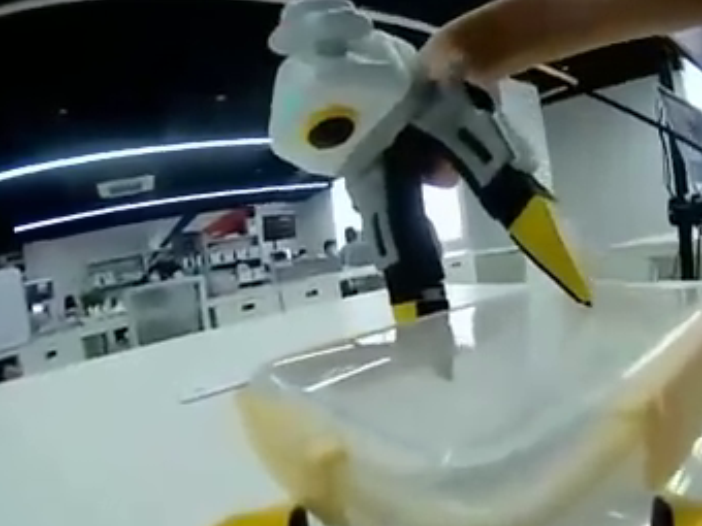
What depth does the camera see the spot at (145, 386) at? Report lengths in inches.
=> approximately 21.1in
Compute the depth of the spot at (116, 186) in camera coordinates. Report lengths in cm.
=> approximately 588.0cm
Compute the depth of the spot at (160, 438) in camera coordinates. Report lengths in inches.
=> approximately 13.0in
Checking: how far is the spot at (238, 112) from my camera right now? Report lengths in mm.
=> approximately 4452mm
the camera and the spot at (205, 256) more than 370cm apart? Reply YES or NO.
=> YES
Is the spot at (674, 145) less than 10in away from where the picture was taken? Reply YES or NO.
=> NO
